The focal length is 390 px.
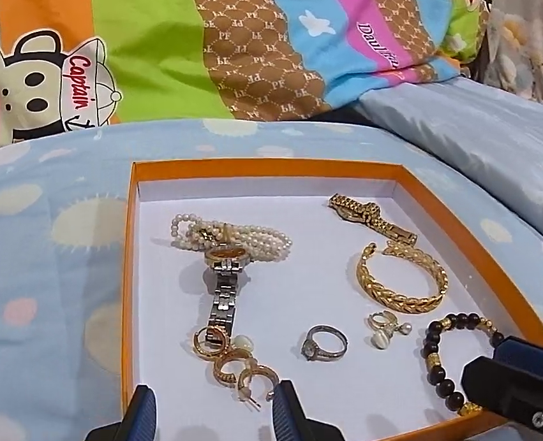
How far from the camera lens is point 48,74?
0.410 m

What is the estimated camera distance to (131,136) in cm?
37.7

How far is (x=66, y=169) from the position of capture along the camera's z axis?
1.000ft

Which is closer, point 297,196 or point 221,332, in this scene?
point 221,332

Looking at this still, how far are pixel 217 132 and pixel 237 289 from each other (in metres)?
0.247

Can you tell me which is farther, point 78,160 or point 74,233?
point 78,160

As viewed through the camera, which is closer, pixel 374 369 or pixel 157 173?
pixel 374 369

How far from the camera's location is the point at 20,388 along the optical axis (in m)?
0.130

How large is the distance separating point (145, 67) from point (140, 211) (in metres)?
0.317

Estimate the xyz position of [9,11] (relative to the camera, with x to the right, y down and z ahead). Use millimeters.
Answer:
(-311, -291, 369)

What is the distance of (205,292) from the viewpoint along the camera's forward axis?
19.8cm

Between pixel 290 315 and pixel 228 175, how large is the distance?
0.126m

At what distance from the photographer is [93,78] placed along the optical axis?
45.5cm

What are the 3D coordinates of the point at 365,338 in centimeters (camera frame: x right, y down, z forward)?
(4.8, 5.7, 18.7)

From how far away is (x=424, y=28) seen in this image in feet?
2.422

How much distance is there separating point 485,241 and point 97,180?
1.059 feet

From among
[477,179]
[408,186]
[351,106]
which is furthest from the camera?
[351,106]

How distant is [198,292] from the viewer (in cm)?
19.7

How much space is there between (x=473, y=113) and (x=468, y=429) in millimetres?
576

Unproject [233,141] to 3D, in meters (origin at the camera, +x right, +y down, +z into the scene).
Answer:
(-0.036, -0.081, 0.394)

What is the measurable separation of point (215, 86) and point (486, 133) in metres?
0.385

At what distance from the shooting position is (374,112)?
0.533 m

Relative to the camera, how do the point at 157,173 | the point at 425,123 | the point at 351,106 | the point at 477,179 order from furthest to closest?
the point at 351,106, the point at 425,123, the point at 477,179, the point at 157,173
